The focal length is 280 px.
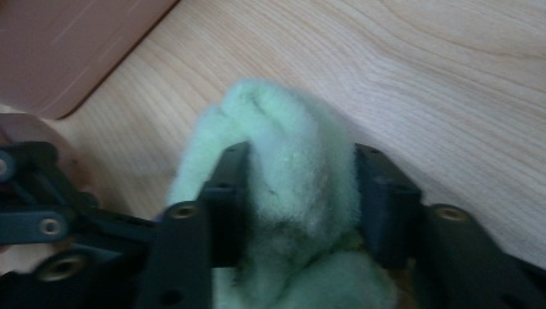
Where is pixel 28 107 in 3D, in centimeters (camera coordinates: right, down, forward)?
(-16.6, -3.2, 18.9)

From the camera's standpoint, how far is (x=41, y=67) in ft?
0.578

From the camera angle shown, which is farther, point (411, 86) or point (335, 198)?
point (411, 86)

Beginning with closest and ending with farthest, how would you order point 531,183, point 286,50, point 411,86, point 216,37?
point 531,183, point 411,86, point 286,50, point 216,37

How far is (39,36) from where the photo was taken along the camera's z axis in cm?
16.6

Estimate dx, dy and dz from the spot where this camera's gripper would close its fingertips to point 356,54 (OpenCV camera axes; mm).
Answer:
(32, -55, 23)

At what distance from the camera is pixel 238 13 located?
0.587ft

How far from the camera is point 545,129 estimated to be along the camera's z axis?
0.097 m

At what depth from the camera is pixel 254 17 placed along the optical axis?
172 mm

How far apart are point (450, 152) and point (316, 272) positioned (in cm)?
7.1

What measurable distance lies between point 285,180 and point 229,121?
32mm

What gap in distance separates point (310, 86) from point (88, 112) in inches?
6.53

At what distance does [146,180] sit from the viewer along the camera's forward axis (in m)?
0.157

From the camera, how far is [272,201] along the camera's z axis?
0.078 meters

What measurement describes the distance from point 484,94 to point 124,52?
22.0 cm

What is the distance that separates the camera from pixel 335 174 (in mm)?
87

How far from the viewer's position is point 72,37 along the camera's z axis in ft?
0.581

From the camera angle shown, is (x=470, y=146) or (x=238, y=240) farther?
(x=470, y=146)

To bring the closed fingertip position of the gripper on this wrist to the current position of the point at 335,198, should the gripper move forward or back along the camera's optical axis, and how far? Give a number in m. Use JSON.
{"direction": "back", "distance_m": 0.028}

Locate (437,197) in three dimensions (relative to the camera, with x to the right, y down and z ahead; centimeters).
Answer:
(6.0, 1.6, 10.1)

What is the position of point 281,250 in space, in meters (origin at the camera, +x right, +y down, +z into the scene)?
(0.002, 0.026, 0.077)

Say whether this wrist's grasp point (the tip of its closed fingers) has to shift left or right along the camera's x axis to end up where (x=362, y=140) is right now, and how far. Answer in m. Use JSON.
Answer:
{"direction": "right", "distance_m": 0.029}

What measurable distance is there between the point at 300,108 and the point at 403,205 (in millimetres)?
42

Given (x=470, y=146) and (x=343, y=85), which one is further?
(x=343, y=85)

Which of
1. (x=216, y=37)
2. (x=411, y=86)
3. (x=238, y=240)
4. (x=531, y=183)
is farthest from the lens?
(x=216, y=37)

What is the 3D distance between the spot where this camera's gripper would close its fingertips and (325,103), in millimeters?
40

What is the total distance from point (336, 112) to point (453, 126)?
4.7 centimetres
